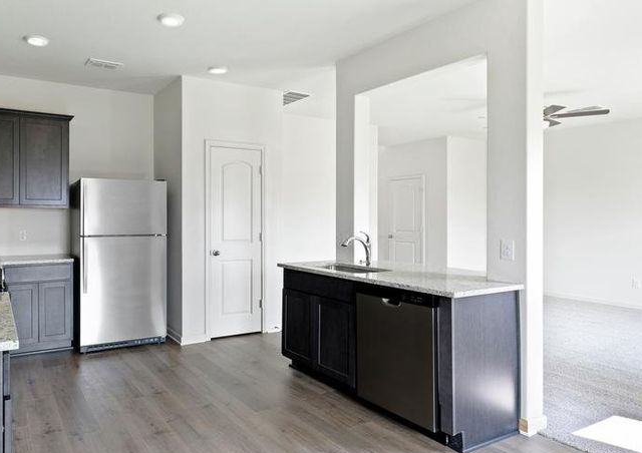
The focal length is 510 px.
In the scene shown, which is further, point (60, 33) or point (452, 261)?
point (452, 261)

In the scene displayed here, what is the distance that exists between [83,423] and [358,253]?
7.81ft

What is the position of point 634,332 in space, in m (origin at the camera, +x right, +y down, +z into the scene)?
(3.34, 1.13, 5.47)

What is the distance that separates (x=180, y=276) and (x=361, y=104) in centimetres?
240

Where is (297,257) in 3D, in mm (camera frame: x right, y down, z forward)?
(-301, 388, 6475)

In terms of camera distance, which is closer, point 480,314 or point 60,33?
point 480,314

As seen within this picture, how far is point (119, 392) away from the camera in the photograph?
3.62 m

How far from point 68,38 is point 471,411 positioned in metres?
3.86

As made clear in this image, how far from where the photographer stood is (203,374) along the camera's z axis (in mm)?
4037

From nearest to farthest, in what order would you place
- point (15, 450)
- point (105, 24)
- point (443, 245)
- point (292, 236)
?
point (15, 450) < point (105, 24) < point (292, 236) < point (443, 245)

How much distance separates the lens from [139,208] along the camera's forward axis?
15.9 feet

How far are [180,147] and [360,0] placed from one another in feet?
8.03

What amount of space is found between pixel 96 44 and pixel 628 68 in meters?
4.68

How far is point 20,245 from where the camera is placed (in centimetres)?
500

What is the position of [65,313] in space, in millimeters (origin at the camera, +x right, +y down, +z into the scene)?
(-2351, 798, 4669)

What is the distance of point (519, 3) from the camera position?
2991 millimetres

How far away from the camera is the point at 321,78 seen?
16.5ft

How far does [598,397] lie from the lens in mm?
3494

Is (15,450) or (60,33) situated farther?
(60,33)

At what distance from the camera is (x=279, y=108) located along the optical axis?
554 cm

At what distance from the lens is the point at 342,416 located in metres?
3.21

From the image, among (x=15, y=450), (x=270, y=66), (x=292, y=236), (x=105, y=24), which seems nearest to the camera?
(x=15, y=450)

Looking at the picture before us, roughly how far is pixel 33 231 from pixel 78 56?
6.09ft
